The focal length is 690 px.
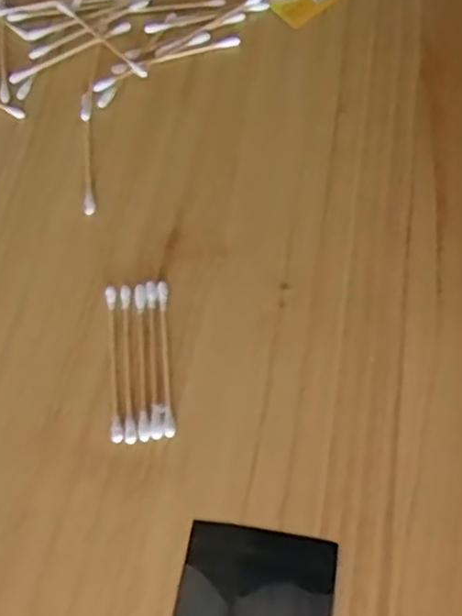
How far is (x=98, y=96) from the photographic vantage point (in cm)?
36.2

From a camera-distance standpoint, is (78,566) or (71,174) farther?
(71,174)

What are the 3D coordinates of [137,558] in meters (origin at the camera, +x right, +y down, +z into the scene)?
(-0.037, 0.101, 0.292)

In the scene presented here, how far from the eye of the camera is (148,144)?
358 millimetres

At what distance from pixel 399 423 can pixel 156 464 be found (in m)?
0.106

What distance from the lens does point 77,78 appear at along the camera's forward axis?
36.8cm

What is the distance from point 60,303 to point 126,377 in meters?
0.048

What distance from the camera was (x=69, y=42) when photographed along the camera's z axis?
1.232 feet

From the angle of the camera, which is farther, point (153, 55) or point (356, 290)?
point (153, 55)

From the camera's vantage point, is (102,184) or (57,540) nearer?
(57,540)

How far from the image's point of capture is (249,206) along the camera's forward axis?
34.5 centimetres

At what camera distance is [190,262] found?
1.094ft

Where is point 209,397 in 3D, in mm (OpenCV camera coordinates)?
(-9, 39, 309)

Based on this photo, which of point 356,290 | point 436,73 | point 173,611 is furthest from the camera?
point 436,73

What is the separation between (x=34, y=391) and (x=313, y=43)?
0.239 m

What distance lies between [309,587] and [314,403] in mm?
73

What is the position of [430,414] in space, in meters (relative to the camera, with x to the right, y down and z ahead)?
(0.087, 0.047, 0.303)

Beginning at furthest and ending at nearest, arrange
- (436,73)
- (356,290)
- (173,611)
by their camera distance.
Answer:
(436,73)
(356,290)
(173,611)

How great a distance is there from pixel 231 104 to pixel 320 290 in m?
0.118

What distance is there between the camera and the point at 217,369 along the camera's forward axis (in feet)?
1.027

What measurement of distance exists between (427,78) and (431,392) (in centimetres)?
17.8

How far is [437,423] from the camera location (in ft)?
0.990

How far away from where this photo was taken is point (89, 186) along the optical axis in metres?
0.347
